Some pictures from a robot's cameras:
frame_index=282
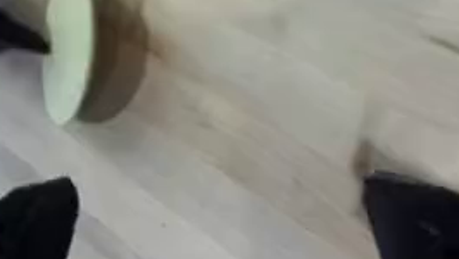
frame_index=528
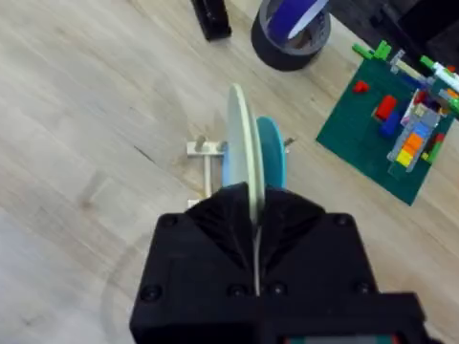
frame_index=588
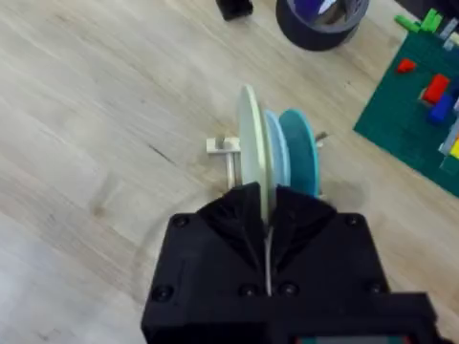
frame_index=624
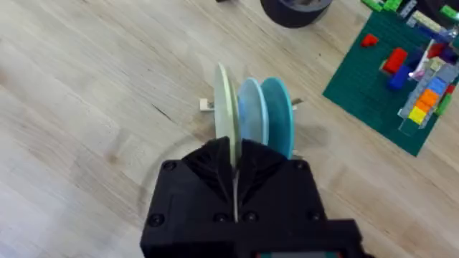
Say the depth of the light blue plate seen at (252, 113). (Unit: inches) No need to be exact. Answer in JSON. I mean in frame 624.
{"estimate_in": 10}
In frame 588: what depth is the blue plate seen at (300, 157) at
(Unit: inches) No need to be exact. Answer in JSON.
{"estimate_in": 11}
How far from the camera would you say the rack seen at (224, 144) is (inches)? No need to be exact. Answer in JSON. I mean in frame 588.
{"estimate_in": 14}
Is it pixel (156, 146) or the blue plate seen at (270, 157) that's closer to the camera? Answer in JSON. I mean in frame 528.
{"estimate": "blue plate seen at (270, 157)"}
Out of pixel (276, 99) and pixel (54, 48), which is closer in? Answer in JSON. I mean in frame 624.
{"estimate": "pixel (276, 99)"}
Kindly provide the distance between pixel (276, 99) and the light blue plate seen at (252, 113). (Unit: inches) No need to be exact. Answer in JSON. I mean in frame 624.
{"estimate_in": 1}
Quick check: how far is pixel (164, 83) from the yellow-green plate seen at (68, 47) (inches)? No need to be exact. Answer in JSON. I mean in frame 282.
{"estimate_in": 3}
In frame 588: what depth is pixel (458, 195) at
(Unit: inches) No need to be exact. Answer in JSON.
{"estimate_in": 15}
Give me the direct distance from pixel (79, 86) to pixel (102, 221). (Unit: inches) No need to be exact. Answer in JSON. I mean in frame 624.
{"estimate_in": 7}
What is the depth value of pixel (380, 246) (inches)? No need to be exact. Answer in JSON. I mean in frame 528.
{"estimate_in": 18}
